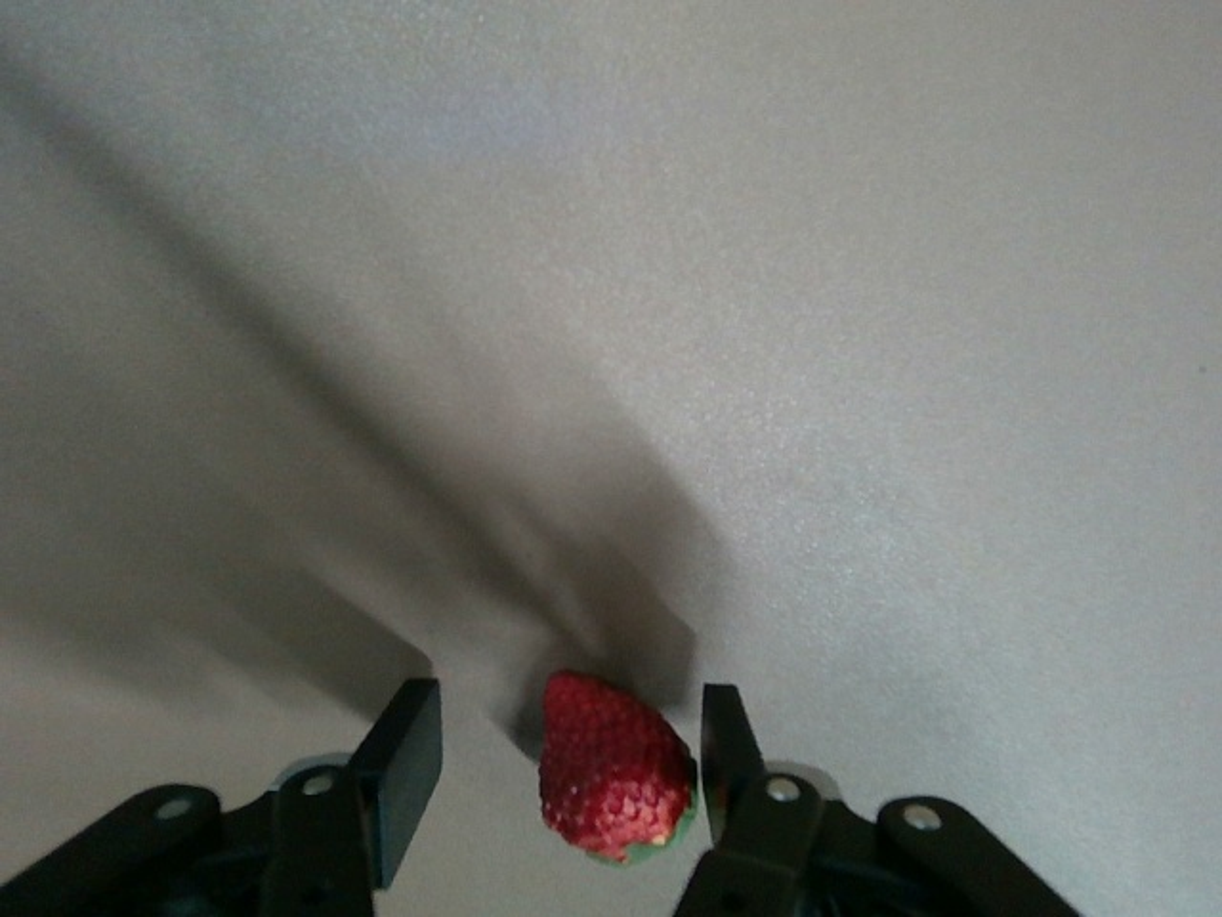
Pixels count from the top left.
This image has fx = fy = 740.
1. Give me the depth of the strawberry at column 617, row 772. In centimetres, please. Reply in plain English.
Seen from the camera, the strawberry at column 617, row 772 lies at a depth of 13.4 cm.
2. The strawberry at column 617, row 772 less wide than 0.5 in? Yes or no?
no
